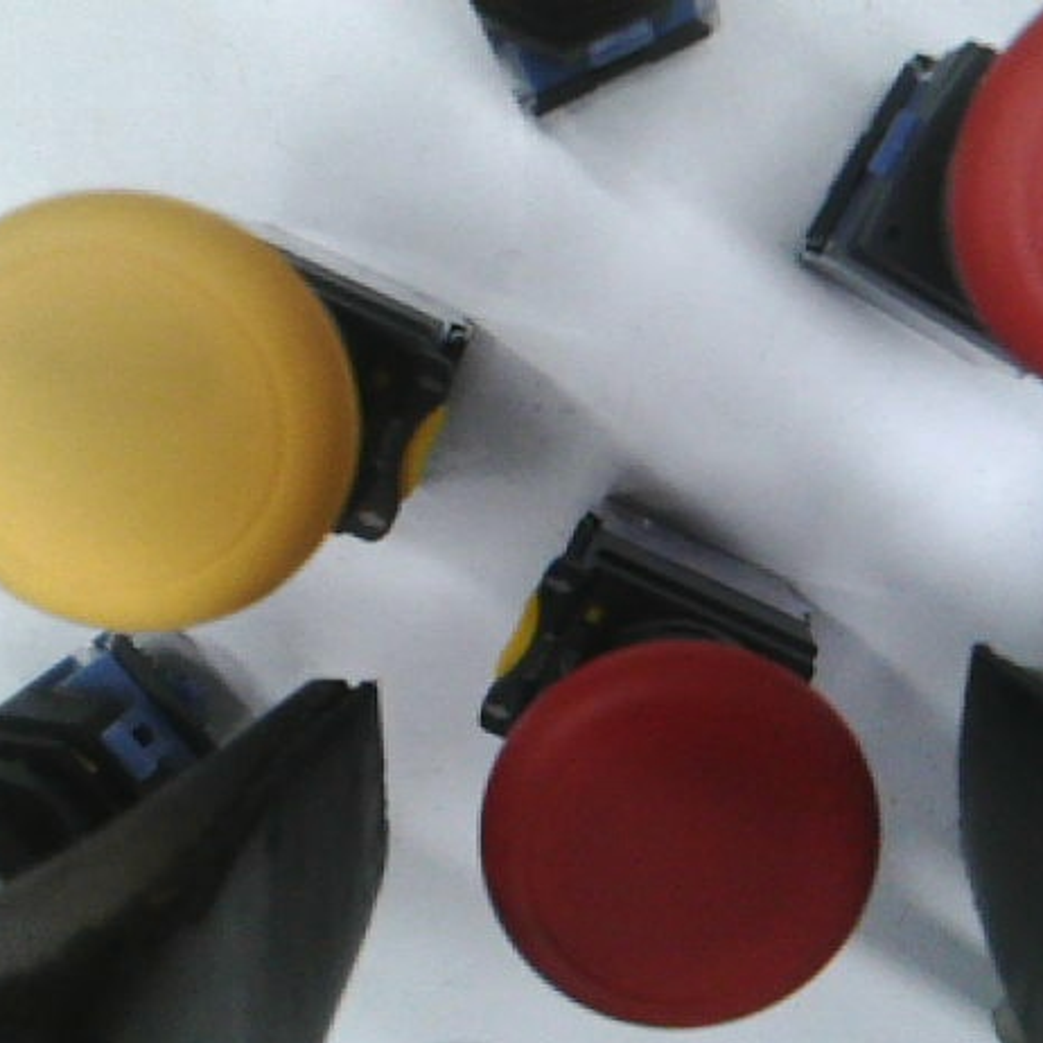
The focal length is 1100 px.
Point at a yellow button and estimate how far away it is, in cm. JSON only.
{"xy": [152, 412], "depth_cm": 9.5}
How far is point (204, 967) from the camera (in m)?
0.074
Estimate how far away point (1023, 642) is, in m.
0.182
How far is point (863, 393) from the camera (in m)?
0.175
